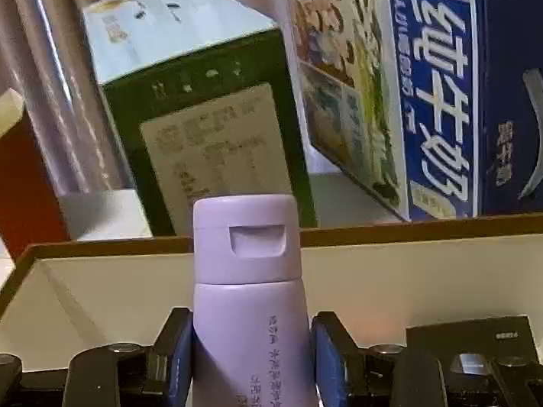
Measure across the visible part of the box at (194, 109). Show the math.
Real size ≈ 12.5 cm
Edge pixels: (113, 125), (293, 91)
Apparent size = √((293 − 113)² + (125 − 91)²) = 183 px
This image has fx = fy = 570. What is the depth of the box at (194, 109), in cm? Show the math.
Depth = focal length × real size / apparent size = 570 × 12.5 / 183 = 38.9 cm
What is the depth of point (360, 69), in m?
0.458
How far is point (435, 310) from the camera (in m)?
0.333
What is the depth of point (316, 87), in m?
0.558
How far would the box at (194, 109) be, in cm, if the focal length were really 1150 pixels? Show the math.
Depth = focal length × real size / apparent size = 1150 × 12.5 / 183 = 78.6 cm
